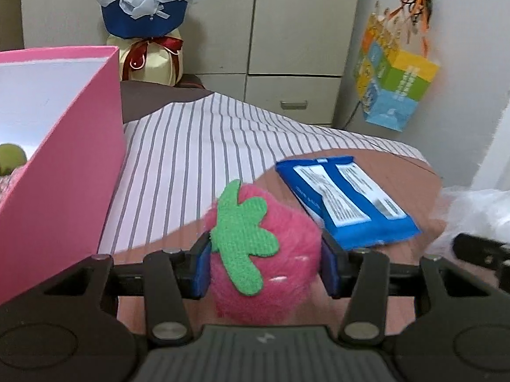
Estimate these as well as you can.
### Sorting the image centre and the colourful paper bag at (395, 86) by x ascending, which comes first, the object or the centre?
the centre

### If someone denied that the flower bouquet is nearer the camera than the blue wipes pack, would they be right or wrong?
right

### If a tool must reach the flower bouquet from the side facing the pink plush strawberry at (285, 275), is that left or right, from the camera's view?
right

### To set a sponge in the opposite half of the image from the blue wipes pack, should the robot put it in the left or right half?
left

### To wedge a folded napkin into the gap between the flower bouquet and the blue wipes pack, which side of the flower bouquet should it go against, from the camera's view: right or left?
right

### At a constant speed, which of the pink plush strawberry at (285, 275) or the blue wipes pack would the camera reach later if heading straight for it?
the blue wipes pack

